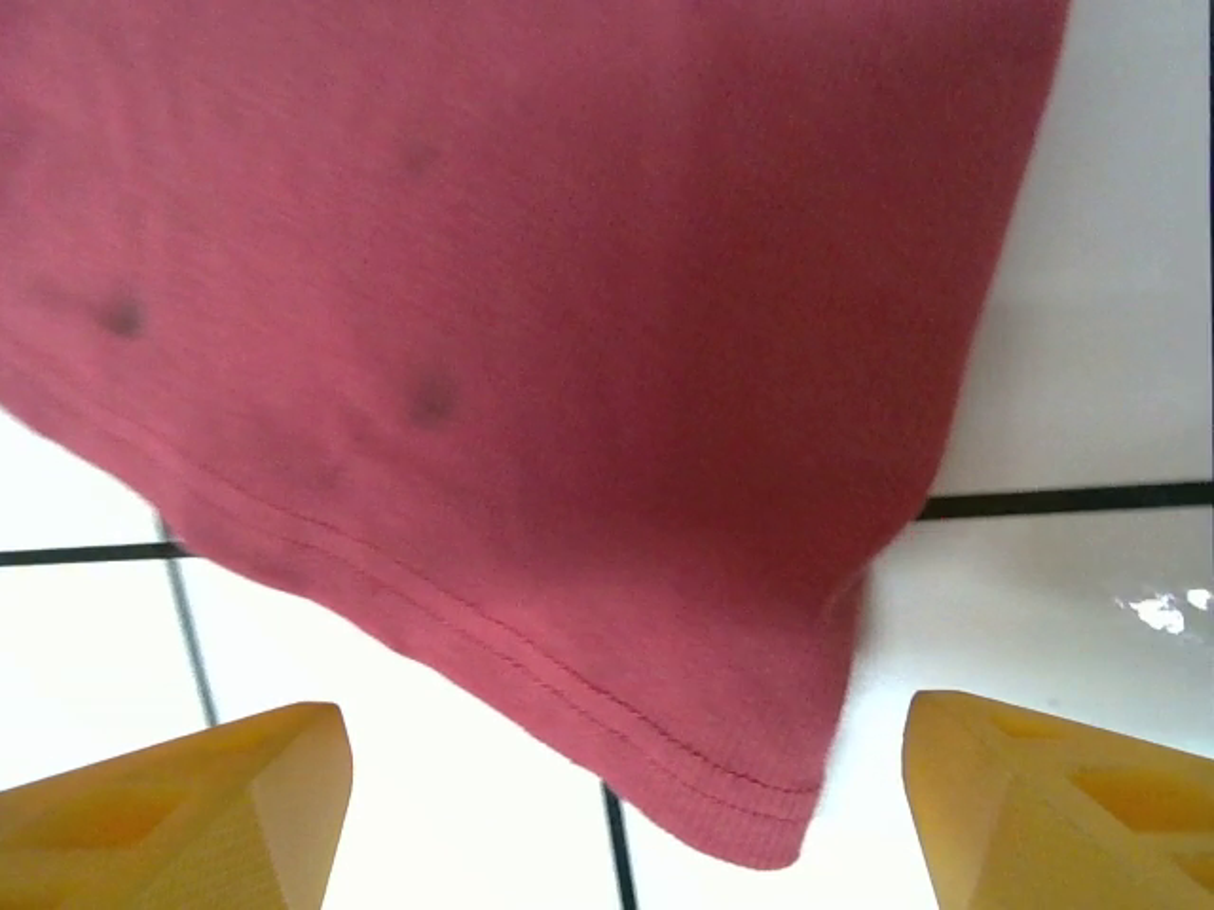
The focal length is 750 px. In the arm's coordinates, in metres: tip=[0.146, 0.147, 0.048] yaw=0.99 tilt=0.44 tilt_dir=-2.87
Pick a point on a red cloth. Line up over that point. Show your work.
Red cloth: pixel (528, 332)
Where the gripper would land: (694, 623)
Offset right in the picture ≈ -0.029 m
Offset up in the picture ≈ 0.050 m
Picture right, in the arm's axes = (cos(yaw), sin(yaw)) = (cos(0.99), sin(0.99)) = (0.549, 0.836)
Picture up, in the arm's axes = (-sin(yaw), cos(yaw)) = (-0.836, 0.549)
Move = offset right × picture right + offset up × picture up = -0.029 × (0.549, 0.836) + 0.050 × (-0.836, 0.549) = (-0.058, 0.003) m
Target = tip + move = (0.146, 0.147) + (-0.058, 0.003) = (0.088, 0.150) m
Distance to move = √((-0.058)² + 0.003²) = 0.058 m
Already lined up (within 0.02 m)? 0.058 ≥ 0.02, so no
